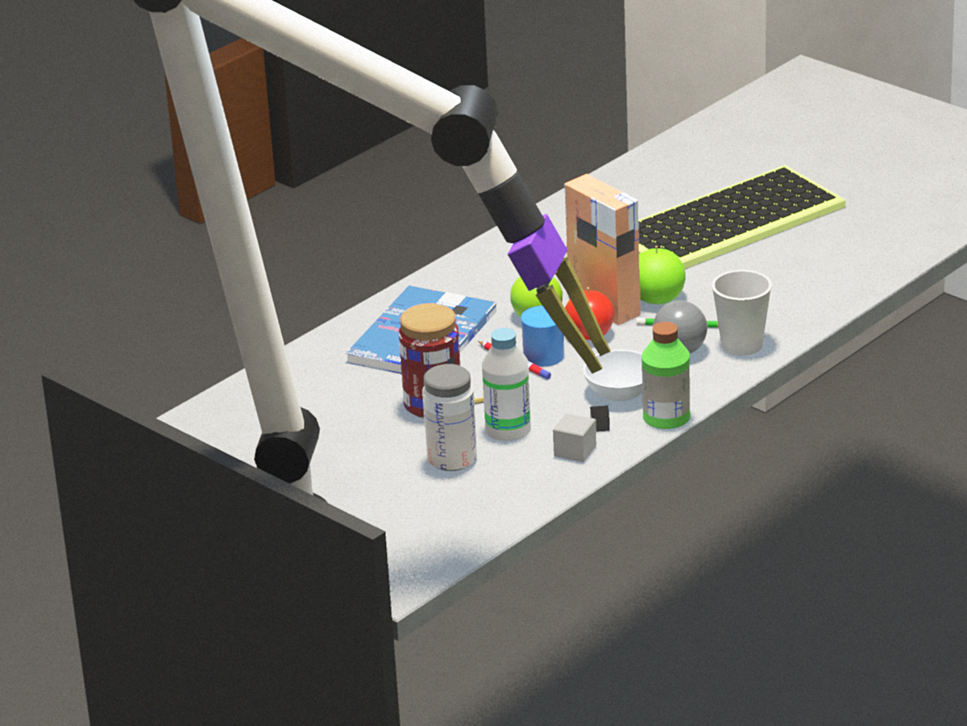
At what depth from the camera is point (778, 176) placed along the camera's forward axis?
428.3 centimetres

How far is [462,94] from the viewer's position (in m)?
3.37

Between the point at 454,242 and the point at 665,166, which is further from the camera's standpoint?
the point at 454,242

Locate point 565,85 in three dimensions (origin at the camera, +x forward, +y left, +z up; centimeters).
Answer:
(661.9, -17.3, 58.7)

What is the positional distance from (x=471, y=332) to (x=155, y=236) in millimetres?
2255

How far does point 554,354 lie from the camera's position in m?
3.91

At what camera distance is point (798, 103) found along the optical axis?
4.50m

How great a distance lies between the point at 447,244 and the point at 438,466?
2363mm

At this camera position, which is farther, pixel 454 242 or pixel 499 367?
pixel 454 242

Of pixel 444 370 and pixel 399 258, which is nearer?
pixel 444 370

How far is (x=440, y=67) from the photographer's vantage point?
21.279ft

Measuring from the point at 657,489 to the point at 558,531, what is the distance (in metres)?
1.66

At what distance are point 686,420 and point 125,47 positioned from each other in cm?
335.5

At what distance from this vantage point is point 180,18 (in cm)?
327.2

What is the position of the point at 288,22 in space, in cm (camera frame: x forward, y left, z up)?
(328.8, 20.5, 35.7)

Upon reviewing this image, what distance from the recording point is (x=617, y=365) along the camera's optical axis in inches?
152.48

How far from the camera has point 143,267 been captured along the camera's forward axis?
6024 millimetres
